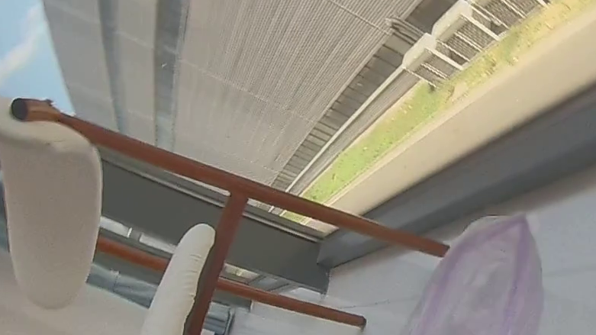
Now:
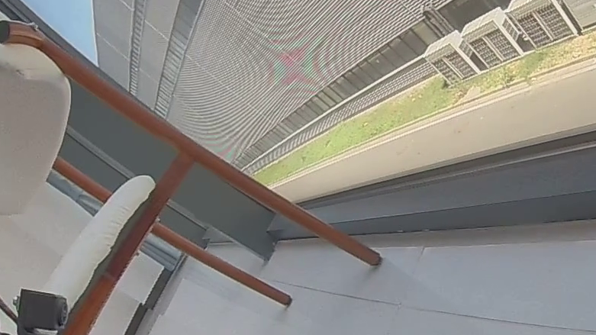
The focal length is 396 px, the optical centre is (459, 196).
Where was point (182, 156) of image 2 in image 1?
[235, 194]
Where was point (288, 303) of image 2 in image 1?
[362, 323]
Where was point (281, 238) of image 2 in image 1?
[332, 266]
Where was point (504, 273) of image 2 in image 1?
[590, 220]
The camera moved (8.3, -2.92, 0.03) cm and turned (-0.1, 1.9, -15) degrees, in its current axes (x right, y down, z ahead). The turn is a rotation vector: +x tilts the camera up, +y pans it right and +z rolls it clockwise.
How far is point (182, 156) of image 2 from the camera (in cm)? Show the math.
In image 1: (235, 194)
Lens distortion: too large to triangulate
Depth by eye ≈ 51.6 cm
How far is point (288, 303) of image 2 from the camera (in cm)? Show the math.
In image 1: (362, 323)
Lens distortion: too large to triangulate
Depth by eye ≈ 89.1 cm
